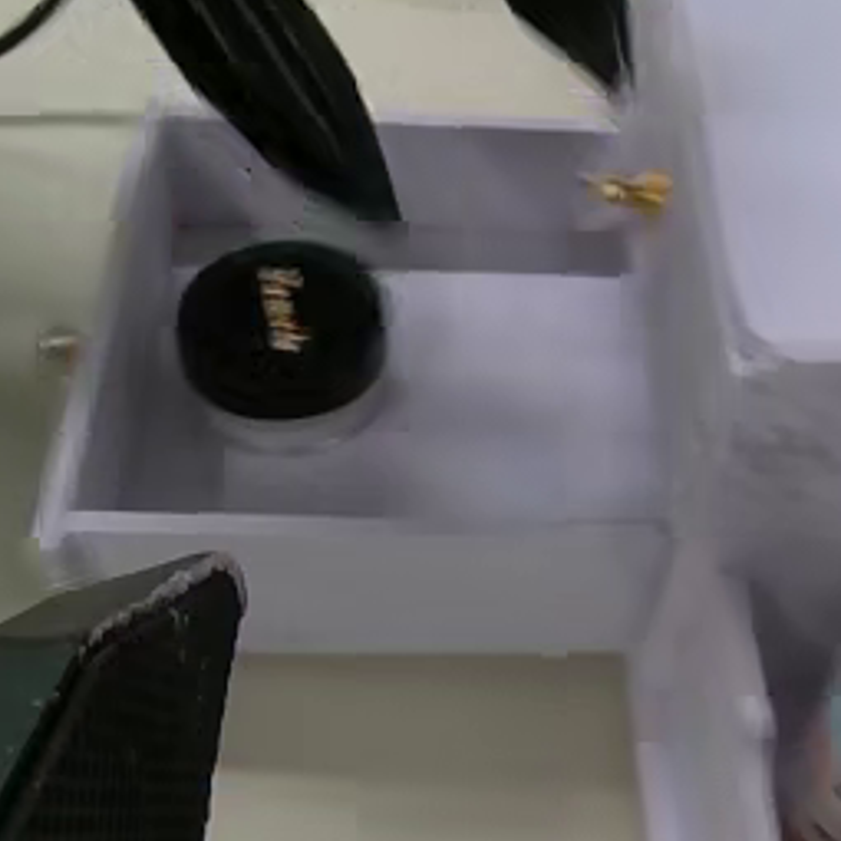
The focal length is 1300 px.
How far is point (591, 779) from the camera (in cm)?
29.9
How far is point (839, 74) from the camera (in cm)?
27.8
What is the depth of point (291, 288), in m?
0.33
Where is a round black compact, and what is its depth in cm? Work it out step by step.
Position in the image: (285, 318)
Edges: (179, 344), (384, 344)
Apparent size = 384 - 179 = 205 px
True size ~ 5.0 cm
Distance = focal length * true size / apparent size = 1300 * 5.0 / 205 = 31.7 cm
